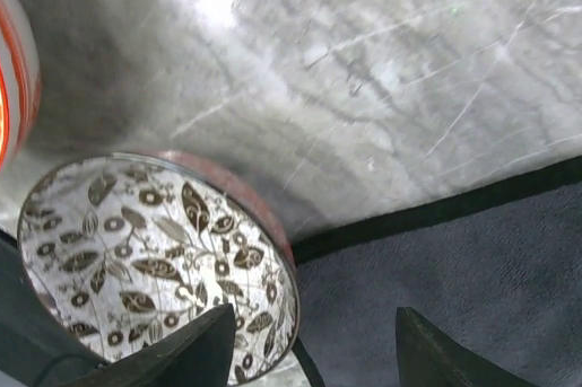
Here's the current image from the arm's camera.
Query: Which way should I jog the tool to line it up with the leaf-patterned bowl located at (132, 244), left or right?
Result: left
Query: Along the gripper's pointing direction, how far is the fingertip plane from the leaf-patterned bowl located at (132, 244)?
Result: 6.4 centimetres
